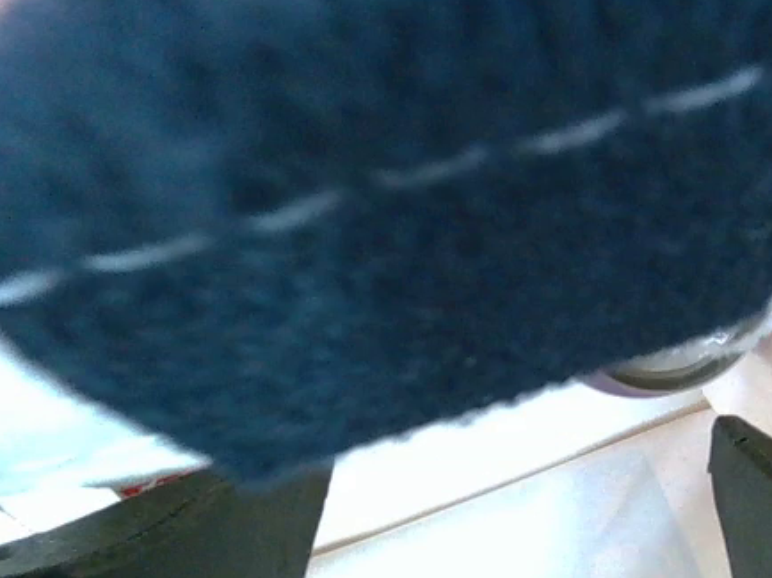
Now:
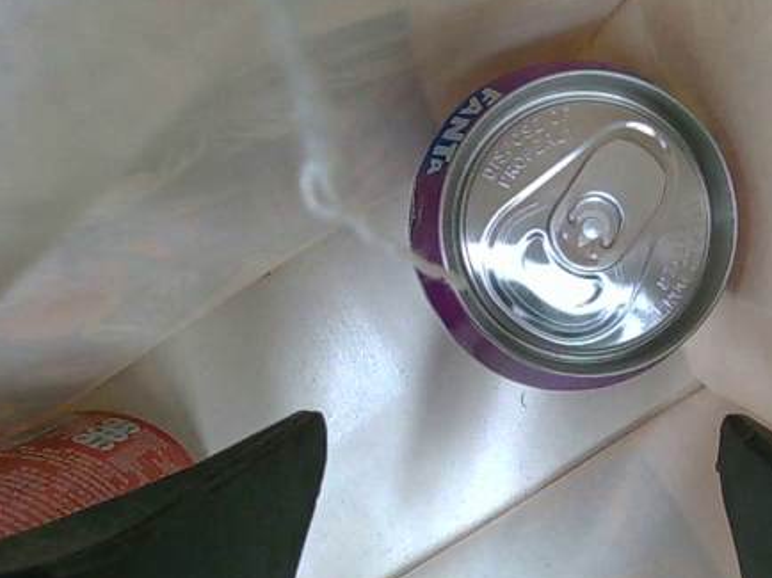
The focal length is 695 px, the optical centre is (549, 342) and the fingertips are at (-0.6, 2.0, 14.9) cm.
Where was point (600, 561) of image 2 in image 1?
[596, 534]
